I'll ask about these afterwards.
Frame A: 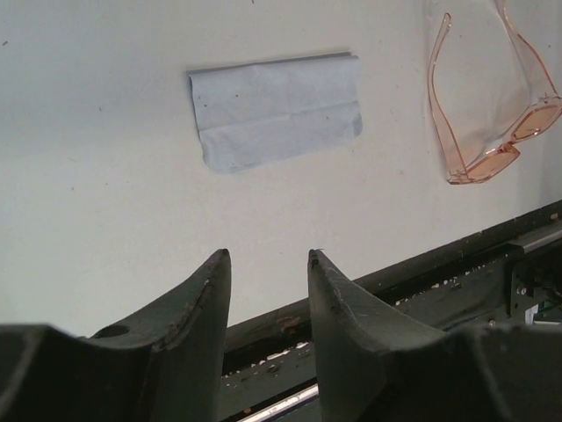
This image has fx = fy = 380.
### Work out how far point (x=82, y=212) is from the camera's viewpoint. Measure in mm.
Close to 235 millimeters.

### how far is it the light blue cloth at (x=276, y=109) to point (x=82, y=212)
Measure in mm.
Estimated: 152 millimeters.

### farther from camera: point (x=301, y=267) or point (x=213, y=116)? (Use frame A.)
Point (x=301, y=267).

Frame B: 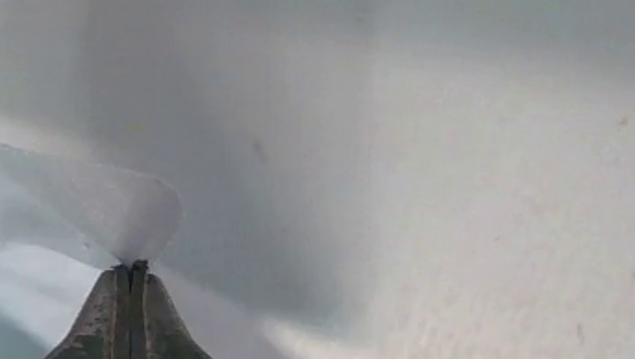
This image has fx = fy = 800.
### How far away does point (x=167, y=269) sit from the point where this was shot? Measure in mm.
Looks like 259 millimeters.

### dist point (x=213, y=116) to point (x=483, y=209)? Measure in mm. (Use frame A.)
Somewhere around 314 millimeters.

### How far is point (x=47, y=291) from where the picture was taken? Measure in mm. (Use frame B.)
195 millimeters, roughly.

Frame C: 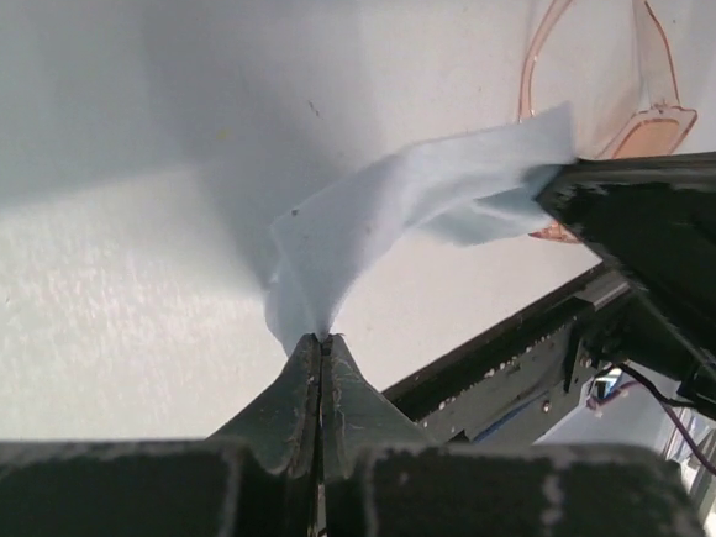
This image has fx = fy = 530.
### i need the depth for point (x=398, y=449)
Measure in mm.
33 millimeters.

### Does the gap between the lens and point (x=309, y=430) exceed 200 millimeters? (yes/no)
No.

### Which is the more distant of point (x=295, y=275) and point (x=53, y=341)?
Point (x=53, y=341) is further away.

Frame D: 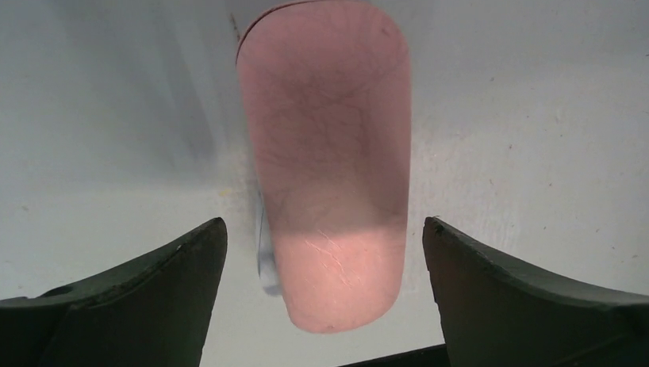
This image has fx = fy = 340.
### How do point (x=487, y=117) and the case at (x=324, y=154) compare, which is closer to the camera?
The case at (x=324, y=154).

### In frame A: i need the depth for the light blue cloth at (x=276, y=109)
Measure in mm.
282 millimeters, roughly.

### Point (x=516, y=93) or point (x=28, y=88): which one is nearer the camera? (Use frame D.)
Point (x=28, y=88) is closest.

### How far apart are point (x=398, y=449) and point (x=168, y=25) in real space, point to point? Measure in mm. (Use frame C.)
Straight line: 175 millimeters.

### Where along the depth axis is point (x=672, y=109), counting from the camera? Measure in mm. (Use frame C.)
449 millimeters or so.

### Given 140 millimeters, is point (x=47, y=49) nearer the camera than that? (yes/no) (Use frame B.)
No.

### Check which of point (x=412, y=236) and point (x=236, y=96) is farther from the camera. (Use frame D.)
Point (x=412, y=236), by depth.

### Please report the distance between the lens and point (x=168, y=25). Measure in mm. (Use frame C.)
About 169 millimeters from the camera.

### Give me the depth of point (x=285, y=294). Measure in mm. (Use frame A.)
Roughly 318 millimeters from the viewpoint.

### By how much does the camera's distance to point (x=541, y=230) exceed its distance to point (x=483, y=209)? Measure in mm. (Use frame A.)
About 64 millimeters.

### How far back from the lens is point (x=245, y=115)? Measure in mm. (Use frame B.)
It's about 246 millimeters away.

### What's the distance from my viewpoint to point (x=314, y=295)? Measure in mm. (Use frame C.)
143 millimeters.

